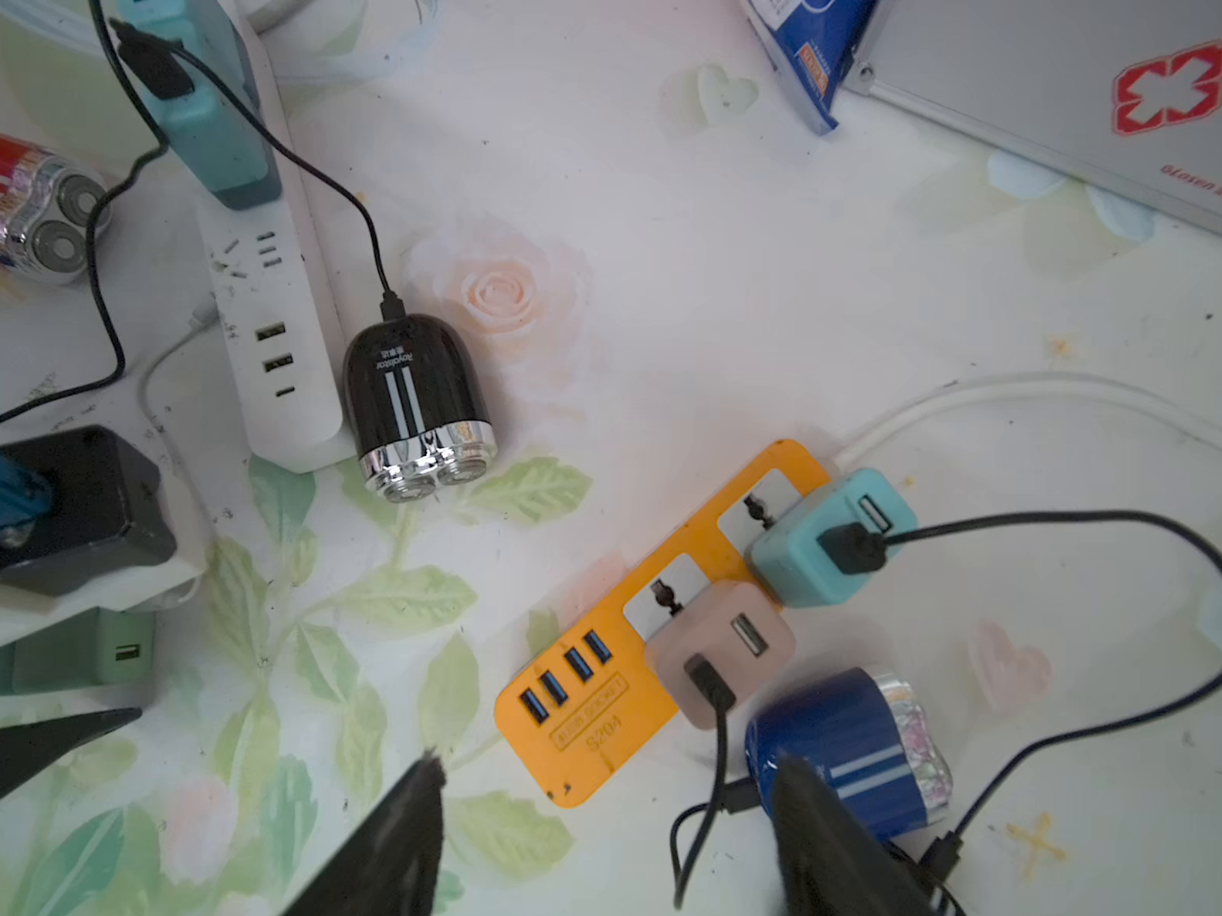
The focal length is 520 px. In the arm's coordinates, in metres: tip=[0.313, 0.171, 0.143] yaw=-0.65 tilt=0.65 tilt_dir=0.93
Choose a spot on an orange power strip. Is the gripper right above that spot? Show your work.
Orange power strip: at (578, 713)
Where the gripper would land: (611, 680)
Gap right in the picture ≈ -0.013 m
Gap up in the picture ≈ -0.011 m
Picture right, in the arm's axes = (cos(yaw), sin(yaw)) = (cos(-0.65), sin(-0.65)) = (0.796, -0.605)
Picture up, in the arm's axes = (-sin(yaw), cos(yaw)) = (0.605, 0.796)
Move = gap right * picture right + gap up * picture up = -0.013 * (0.796, -0.605) + (-0.011) * (0.605, 0.796) = (-0.017, -0.001) m
New position = tip + move = (0.313, 0.171) + (-0.017, -0.001) = (0.296, 0.170) m
Length of the move = sqrt((-0.017)^2 + (-0.001)^2) = 0.017 m
Lined up (within 0.02 m)? 0.017 < 0.02, so yes
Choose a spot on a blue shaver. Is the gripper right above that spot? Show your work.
Blue shaver: at (843, 745)
Where the gripper would land: (611, 680)
Gap right in the picture ≈ 0.087 m
Gap up in the picture ≈ -0.020 m
Picture right, in the arm's axes = (cos(yaw), sin(yaw)) = (cos(-0.65), sin(-0.65)) = (0.796, -0.605)
Picture up, in the arm's axes = (-sin(yaw), cos(yaw)) = (0.605, 0.796)
Move = gap right * picture right + gap up * picture up = 0.087 * (0.796, -0.605) + (-0.020) * (0.605, 0.796) = (0.057, -0.069) m
New position = tip + move = (0.313, 0.171) + (0.057, -0.069) = (0.370, 0.102) m
Length of the move = sqrt(0.057^2 + (-0.069)^2) = 0.089 m
Lined up (within 0.02 m)? 0.089 >= 0.02, so no
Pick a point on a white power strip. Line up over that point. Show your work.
White power strip: at (274, 320)
Where the gripper would land: (611, 680)
Gap right in the picture ≈ -0.149 m
Gap up in the picture ≈ 0.138 m
Picture right, in the arm's axes = (cos(yaw), sin(yaw)) = (cos(-0.65), sin(-0.65)) = (0.796, -0.605)
Picture up, in the arm's axes = (-sin(yaw), cos(yaw)) = (0.605, 0.796)
Move = gap right * picture right + gap up * picture up = -0.149 * (0.796, -0.605) + 0.138 * (0.605, 0.796) = (-0.035, 0.200) m
New position = tip + move = (0.313, 0.171) + (-0.035, 0.200) = (0.278, 0.371) m
Length of the move = sqrt((-0.035)^2 + 0.200^2) = 0.203 m
Lined up to begin with (within 0.02 m)? 0.203 >= 0.02, so no
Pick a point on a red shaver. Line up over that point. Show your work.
Red shaver: at (1, 204)
Where the gripper would land: (611, 680)
Gap right in the picture ≈ -0.271 m
Gap up in the picture ≈ 0.186 m
Picture right, in the arm's axes = (cos(yaw), sin(yaw)) = (cos(-0.65), sin(-0.65)) = (0.796, -0.605)
Picture up, in the arm's axes = (-sin(yaw), cos(yaw)) = (0.605, 0.796)
Move = gap right * picture right + gap up * picture up = -0.271 * (0.796, -0.605) + 0.186 * (0.605, 0.796) = (-0.103, 0.312) m
New position = tip + move = (0.313, 0.171) + (-0.103, 0.312) = (0.210, 0.483) m
Length of the move = sqrt((-0.103)^2 + 0.312^2) = 0.329 m
Lined up to begin with (within 0.02 m)? 0.329 >= 0.02, so no
